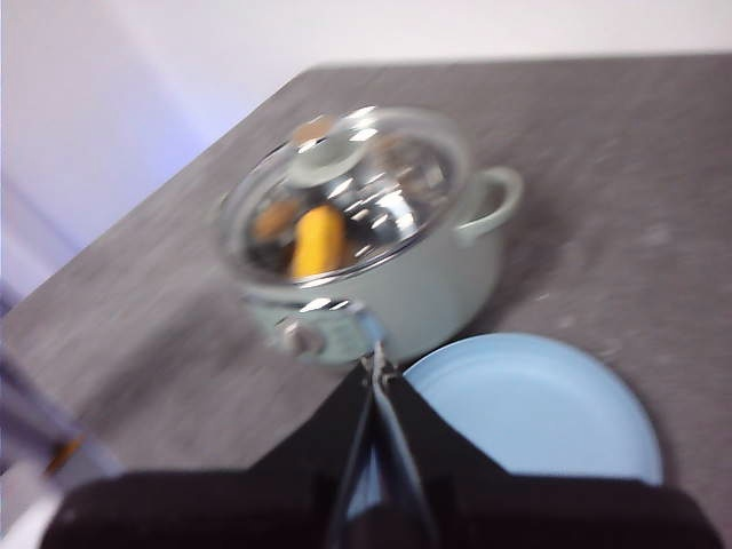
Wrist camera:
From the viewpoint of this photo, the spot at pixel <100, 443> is 20 in away.
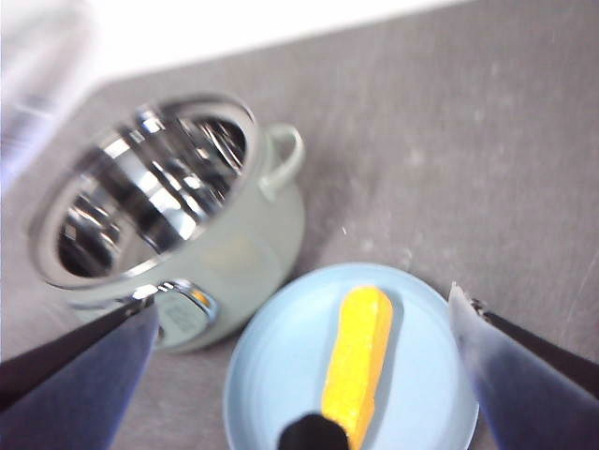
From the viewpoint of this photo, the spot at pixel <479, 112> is 19 in away.
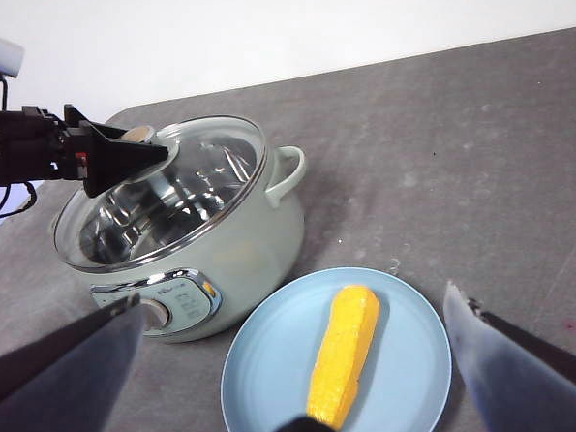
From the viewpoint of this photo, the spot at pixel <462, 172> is 20 in away.
